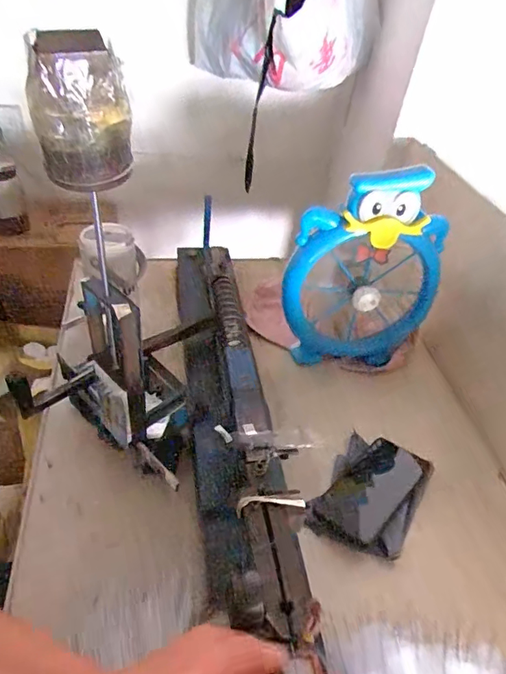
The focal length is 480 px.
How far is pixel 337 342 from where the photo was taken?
31.02 inches

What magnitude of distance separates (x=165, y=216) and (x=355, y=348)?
2.528 ft

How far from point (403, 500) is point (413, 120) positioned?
28.10 inches

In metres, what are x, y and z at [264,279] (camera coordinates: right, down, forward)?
(0.022, -0.112, 0.928)

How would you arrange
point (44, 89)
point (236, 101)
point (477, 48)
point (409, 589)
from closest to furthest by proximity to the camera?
point (44, 89) < point (409, 589) < point (477, 48) < point (236, 101)

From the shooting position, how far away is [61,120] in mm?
292

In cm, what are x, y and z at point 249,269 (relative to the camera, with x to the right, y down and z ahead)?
(-0.7, -13.7, 97.4)

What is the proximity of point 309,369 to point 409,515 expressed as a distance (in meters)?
0.271

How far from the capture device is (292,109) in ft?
3.430

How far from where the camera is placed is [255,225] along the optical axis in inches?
55.10

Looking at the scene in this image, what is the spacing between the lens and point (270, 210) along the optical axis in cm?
136.4

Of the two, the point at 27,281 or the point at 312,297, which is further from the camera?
the point at 27,281

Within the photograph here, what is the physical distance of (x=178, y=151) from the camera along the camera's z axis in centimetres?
116.1

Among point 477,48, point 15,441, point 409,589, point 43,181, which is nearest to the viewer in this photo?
point 409,589

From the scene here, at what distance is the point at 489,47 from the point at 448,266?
48.4cm

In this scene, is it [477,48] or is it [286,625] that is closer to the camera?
[286,625]

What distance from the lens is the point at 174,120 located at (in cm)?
108.0

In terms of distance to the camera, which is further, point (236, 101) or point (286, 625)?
point (236, 101)

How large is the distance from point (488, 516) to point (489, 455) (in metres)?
0.083

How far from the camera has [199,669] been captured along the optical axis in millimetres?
284

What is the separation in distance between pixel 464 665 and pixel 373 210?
19.27 inches

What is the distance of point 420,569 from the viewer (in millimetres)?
645

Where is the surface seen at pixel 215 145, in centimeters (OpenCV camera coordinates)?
(-9.2, -46.5, 115.5)
